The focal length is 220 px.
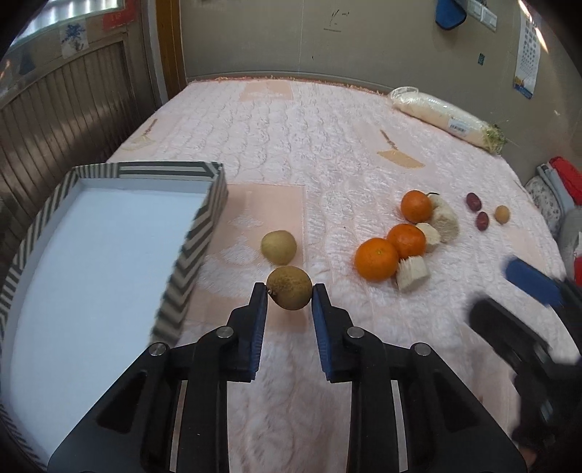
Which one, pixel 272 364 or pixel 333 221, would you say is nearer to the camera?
pixel 272 364

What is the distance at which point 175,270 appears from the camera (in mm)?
116

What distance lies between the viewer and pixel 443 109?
33.1 centimetres

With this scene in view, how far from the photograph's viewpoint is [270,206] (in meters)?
0.20

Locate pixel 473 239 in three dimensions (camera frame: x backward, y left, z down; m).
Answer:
(-0.193, -0.214, 0.001)

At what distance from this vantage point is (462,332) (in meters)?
0.13

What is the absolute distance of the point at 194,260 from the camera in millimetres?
141

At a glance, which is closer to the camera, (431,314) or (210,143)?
(431,314)

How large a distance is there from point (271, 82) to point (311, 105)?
167 mm

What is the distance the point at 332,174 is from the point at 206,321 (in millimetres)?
186

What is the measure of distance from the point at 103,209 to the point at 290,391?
247mm

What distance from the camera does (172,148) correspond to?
0.25 m

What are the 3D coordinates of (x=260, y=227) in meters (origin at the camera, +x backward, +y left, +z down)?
(-0.181, 0.022, -0.008)

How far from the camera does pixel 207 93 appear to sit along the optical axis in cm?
38.8

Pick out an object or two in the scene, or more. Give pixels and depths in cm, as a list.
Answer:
- bed (327, 153): 25.5 cm
- wrapped long vegetable (444, 118): 34.1 cm
- paler round fruit (278, 247): 15.3 cm
- striped box (189, 251): 13.2 cm

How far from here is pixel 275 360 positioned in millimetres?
123

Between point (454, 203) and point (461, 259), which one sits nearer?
point (461, 259)

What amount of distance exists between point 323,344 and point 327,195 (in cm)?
15.4
